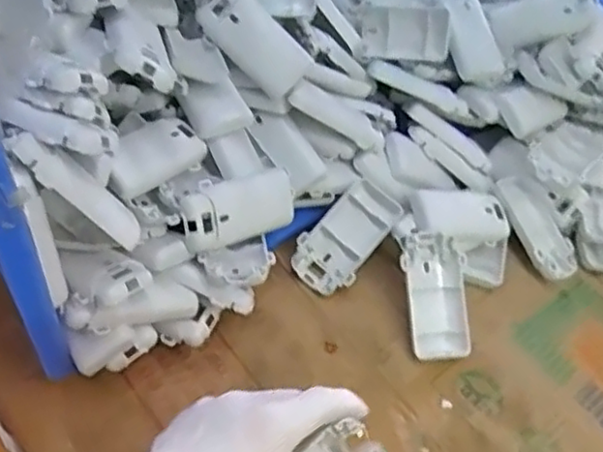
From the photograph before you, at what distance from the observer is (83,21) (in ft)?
1.400

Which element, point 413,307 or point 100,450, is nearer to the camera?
point 100,450

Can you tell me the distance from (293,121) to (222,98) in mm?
77

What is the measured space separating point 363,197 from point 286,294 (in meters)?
0.099

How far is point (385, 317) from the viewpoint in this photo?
533 mm

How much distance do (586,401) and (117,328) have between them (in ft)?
1.158

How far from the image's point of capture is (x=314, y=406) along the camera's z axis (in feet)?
1.220

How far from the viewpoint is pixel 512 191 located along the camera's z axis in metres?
0.596

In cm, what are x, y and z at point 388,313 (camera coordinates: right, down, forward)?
(6.8, 6.9, 53.6)

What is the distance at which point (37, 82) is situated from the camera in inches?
13.68

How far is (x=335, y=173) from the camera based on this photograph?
54.0cm

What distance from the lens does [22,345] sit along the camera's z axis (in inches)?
17.50

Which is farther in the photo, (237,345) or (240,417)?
(237,345)

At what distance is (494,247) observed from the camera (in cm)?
57.6

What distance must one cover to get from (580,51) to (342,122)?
25.5cm

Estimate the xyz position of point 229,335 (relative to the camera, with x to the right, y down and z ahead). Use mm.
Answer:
(-54, 82, 495)

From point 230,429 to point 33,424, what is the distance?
165 mm

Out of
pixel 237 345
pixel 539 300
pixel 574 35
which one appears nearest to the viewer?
pixel 237 345

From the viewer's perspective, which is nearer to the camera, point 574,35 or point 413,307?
point 413,307

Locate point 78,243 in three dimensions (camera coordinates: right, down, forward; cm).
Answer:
(-14.3, 1.1, 41.4)

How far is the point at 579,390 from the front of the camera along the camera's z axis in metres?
0.530

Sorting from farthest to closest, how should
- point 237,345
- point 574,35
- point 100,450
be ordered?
1. point 574,35
2. point 237,345
3. point 100,450

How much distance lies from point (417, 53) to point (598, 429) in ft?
1.097
